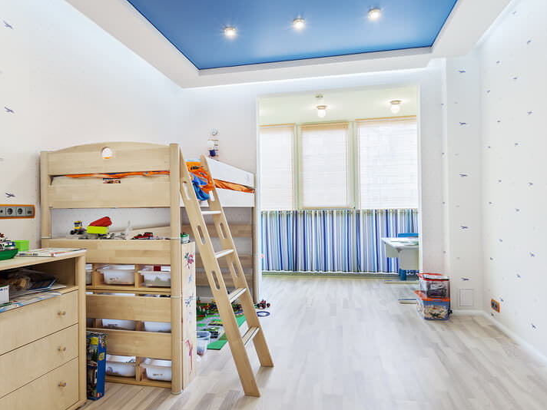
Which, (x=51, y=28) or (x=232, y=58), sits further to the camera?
(x=232, y=58)

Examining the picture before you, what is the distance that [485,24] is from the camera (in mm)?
2905

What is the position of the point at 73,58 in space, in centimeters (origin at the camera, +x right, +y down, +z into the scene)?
(-152, -111, 274)

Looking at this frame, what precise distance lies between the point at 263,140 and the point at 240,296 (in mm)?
3984

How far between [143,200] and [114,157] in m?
0.33

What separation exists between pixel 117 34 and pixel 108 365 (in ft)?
7.87

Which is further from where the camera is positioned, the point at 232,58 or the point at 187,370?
the point at 232,58

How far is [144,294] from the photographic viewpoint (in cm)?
231

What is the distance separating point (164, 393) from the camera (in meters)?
2.24

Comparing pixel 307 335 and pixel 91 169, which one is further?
pixel 307 335

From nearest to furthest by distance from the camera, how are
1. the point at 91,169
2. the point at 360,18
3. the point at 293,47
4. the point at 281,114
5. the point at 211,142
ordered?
the point at 91,169, the point at 360,18, the point at 293,47, the point at 211,142, the point at 281,114

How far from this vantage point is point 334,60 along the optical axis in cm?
361

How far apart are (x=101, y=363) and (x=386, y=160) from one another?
15.9 feet

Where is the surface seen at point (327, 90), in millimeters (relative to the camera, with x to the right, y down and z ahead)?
(624, -1328, 4316)

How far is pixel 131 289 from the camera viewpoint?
7.58 ft

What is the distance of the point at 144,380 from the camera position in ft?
7.66

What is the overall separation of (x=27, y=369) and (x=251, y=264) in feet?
9.28

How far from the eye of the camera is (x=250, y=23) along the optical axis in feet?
9.45

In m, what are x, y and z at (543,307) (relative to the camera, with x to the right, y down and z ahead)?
(1.87, 0.71, 2.71)

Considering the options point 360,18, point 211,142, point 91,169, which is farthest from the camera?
point 211,142

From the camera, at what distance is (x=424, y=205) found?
13.5 ft

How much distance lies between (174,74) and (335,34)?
1720 mm

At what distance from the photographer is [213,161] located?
3.01m
